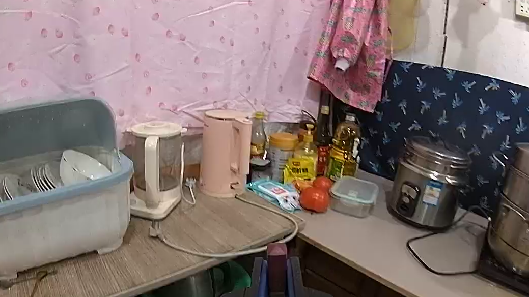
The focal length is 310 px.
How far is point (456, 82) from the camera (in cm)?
98.1
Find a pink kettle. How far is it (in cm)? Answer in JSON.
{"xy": [226, 133], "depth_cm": 86.7}
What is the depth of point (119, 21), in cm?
64.2
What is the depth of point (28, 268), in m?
0.48
